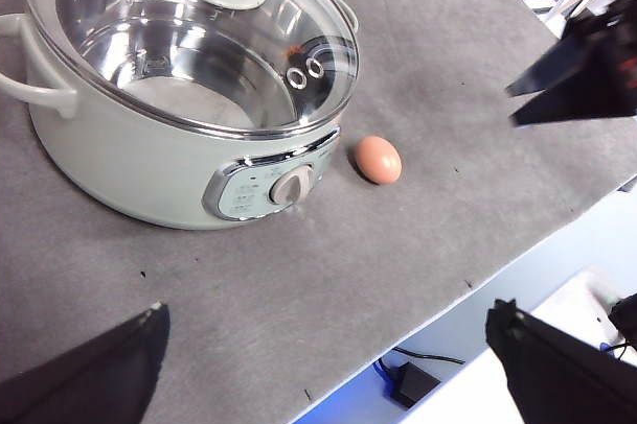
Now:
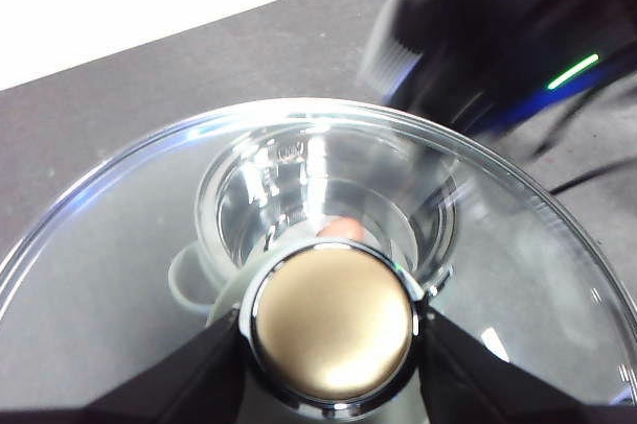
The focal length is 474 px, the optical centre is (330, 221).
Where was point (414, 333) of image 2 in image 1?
moved
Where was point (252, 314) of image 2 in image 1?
moved
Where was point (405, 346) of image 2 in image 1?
moved
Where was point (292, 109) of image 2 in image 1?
out of view
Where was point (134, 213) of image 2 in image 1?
out of view
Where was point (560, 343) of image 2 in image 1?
[399, 245]
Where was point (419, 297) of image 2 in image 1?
moved
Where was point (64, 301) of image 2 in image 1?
out of view
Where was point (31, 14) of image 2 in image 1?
out of view
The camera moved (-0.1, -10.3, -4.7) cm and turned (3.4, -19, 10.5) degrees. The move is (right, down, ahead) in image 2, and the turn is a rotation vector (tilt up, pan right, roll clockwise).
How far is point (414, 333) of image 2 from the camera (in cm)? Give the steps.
Match in image 1: it moved, so can't triangulate
Estimated depth ~ 11.4 cm
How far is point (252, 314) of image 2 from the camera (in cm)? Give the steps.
Match in image 1: it moved, so can't triangulate
Estimated depth ~ 11.1 cm
